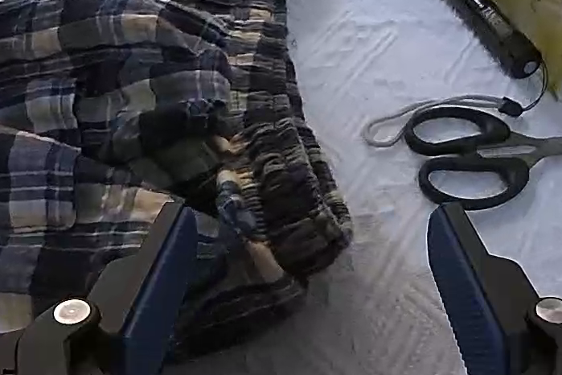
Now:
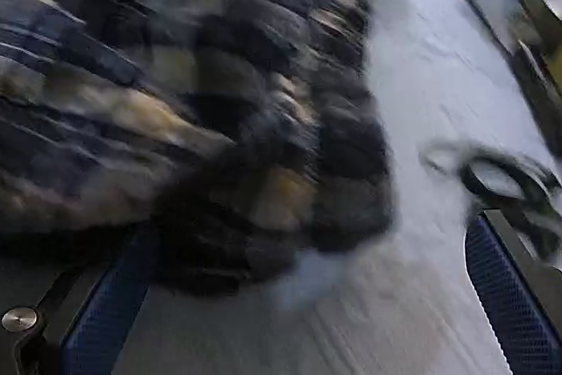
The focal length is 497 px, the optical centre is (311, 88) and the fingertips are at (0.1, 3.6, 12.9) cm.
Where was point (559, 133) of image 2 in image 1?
[509, 52]
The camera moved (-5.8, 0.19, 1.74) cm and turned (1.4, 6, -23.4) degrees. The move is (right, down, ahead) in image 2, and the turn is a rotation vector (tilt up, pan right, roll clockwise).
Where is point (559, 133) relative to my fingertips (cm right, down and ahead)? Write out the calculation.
Same point in image 1: (509, 52)
Lens distortion: too large to triangulate
Estimated depth ~ 25.0 cm
Right of the camera ~ 13.7 cm
Down from the camera ~ 2.5 cm
From the fingertips = (right, down, depth) - fingertips = (13.7, 2.5, 25.0) - (0.1, 3.6, 12.9) = (13.6, -1.1, 12.1) cm
If I closed now, would that point be between the fingertips? no
